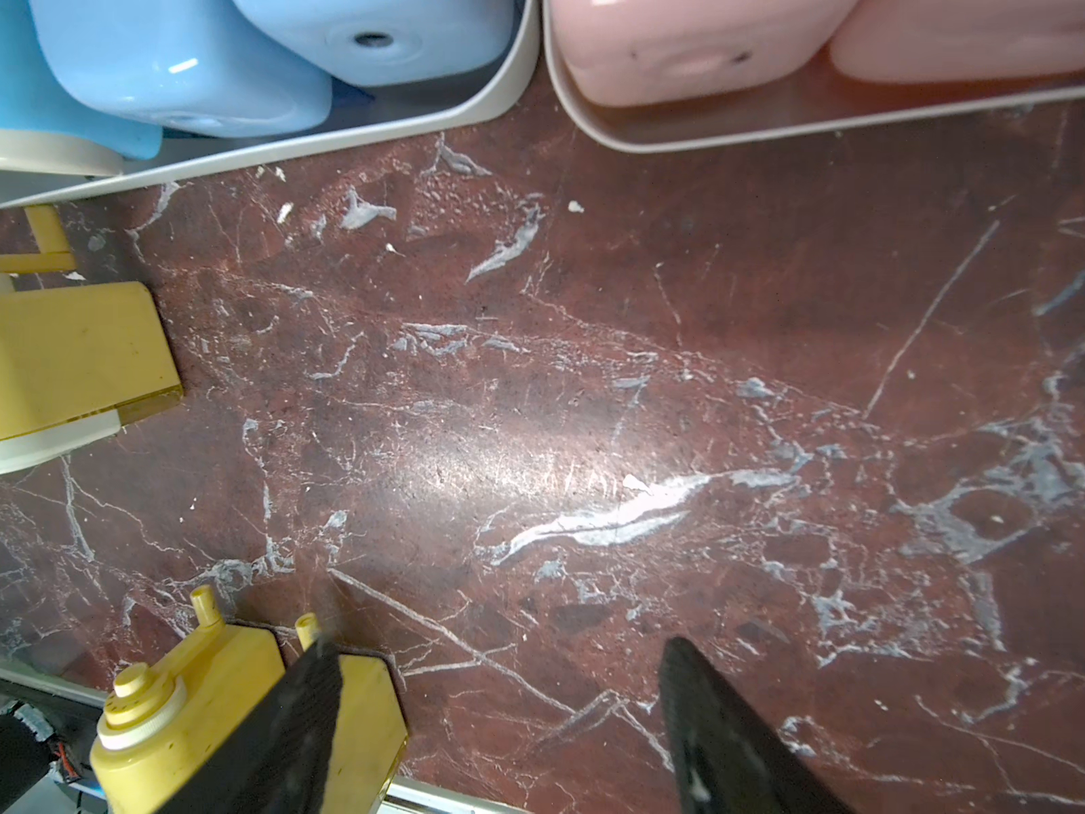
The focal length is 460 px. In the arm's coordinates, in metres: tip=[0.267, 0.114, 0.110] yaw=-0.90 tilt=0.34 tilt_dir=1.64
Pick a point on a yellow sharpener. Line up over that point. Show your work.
Yellow sharpener: pixel (22, 374)
Going straight down, the gripper lands at: (570, 463)
Error right in the picture ≈ -0.210 m
Error up in the picture ≈ 0.034 m
Picture right, in the arm's axes = (cos(yaw), sin(yaw)) = (cos(-0.90), sin(-0.90)) = (0.622, -0.783)
Picture up, in the arm's axes = (-sin(yaw), cos(yaw)) = (0.783, 0.622)
Move = error right × picture right + error up × picture up = -0.210 × (0.622, -0.783) + 0.034 × (0.783, 0.622) = (-0.104, 0.186) m
Goal = tip + move = (0.267, 0.114) + (-0.104, 0.186) = (0.163, 0.300) m
Distance to move = √((-0.104)² + 0.186²) = 0.213 m
Lined up before the move (within 0.02 m)? 0.213 ≥ 0.02, so no
